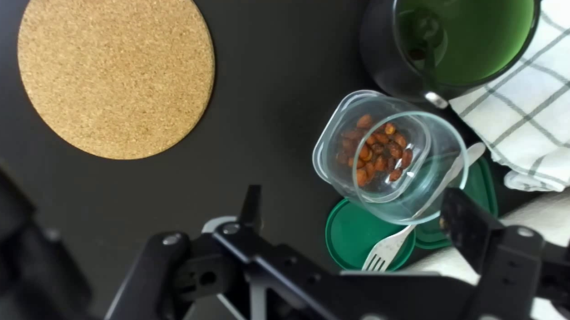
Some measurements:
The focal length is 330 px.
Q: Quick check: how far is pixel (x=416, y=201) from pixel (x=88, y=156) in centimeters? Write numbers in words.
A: Thirty-two centimetres.
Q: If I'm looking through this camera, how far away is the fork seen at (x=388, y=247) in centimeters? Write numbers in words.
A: Thirty-four centimetres.
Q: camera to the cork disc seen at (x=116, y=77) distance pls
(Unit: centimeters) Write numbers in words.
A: Thirty-two centimetres.
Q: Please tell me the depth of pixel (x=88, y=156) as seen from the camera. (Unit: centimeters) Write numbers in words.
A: Thirty-four centimetres.
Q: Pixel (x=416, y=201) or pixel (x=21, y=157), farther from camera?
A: Pixel (x=21, y=157).
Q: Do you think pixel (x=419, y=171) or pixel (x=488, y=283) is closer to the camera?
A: Pixel (x=488, y=283).
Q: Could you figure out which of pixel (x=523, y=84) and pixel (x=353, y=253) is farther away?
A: Pixel (x=353, y=253).
